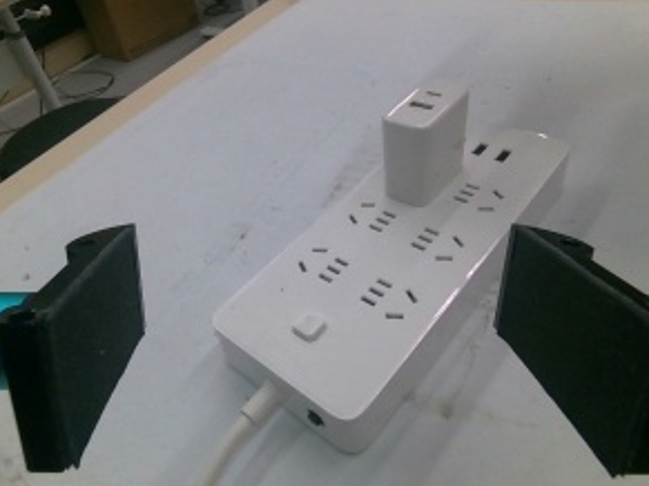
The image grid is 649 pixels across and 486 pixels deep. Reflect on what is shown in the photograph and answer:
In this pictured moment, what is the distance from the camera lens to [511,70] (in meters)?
0.455

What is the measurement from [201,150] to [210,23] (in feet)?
11.075

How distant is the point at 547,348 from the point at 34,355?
0.285 feet

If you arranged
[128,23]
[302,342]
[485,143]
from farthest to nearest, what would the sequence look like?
[128,23] > [485,143] > [302,342]

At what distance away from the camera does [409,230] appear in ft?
0.842

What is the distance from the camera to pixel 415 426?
8.09 inches

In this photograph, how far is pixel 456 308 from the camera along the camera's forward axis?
0.226 metres

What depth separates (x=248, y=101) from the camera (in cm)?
47.6

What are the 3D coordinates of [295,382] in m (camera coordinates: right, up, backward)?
(-0.012, -0.056, -0.193)

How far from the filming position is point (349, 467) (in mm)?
195

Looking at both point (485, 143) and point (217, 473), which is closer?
point (217, 473)

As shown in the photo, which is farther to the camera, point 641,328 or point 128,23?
point 128,23

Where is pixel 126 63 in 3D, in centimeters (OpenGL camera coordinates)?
(-135.9, 123.1, -317.9)

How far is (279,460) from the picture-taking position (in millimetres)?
199

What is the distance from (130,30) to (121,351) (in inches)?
142.58

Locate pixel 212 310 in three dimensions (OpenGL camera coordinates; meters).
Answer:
(-0.063, -0.038, -0.269)

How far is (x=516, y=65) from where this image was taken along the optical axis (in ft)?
1.507

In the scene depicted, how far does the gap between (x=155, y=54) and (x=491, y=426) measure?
3536 millimetres

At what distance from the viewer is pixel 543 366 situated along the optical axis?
95 mm

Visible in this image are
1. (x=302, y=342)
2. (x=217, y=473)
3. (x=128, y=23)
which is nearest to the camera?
(x=217, y=473)

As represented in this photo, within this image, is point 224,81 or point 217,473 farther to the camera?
point 224,81

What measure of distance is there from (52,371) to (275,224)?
0.260 m
